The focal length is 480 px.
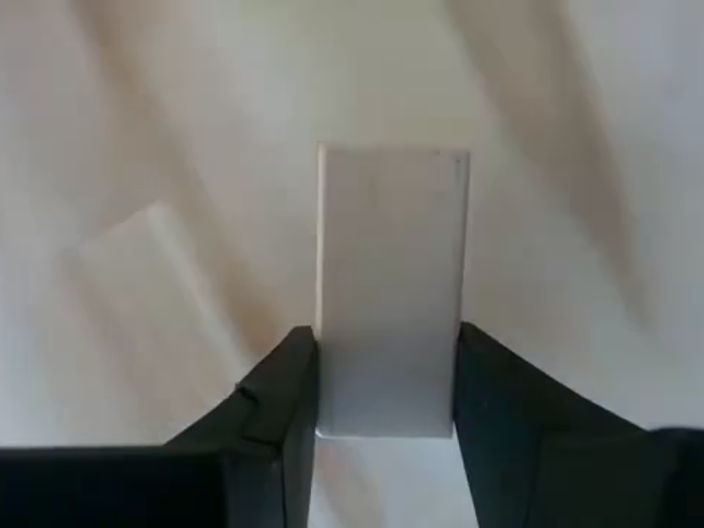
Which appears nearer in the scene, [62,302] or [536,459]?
[536,459]

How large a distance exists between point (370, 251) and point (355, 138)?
5.1 cm

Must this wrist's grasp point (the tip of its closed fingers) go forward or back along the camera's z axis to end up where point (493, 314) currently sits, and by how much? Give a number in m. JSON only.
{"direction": "forward", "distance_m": 0.027}

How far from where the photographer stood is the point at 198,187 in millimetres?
138

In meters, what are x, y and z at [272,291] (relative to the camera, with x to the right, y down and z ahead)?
(-0.024, 0.008, 0.139)

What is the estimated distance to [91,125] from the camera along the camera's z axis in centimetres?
13.9

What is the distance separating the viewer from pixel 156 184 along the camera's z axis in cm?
13.9

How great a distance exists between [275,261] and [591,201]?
9.1 centimetres

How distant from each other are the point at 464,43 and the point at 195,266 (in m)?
0.10

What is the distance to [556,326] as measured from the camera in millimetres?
136

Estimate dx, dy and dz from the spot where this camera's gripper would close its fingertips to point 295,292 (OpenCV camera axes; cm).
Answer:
(-2.3, -1.2, 2.9)

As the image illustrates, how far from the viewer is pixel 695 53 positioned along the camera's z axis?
131mm

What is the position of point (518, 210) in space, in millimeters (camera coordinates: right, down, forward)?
(47, -15, 135)

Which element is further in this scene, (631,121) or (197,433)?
(631,121)

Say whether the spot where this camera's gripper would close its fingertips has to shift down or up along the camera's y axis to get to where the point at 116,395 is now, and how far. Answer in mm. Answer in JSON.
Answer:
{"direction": "down", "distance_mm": 20}

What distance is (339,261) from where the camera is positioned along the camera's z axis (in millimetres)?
98

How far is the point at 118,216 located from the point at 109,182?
10 mm

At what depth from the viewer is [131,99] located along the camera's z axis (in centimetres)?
13.8

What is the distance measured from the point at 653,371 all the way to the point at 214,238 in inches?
5.17

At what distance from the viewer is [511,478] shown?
0.233 ft

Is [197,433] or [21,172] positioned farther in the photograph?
[21,172]

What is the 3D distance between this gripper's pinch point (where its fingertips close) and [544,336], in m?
0.06

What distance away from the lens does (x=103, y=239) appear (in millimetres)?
140

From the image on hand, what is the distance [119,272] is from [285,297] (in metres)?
0.05

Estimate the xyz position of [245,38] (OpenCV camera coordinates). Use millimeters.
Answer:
(-31, -65, 136)
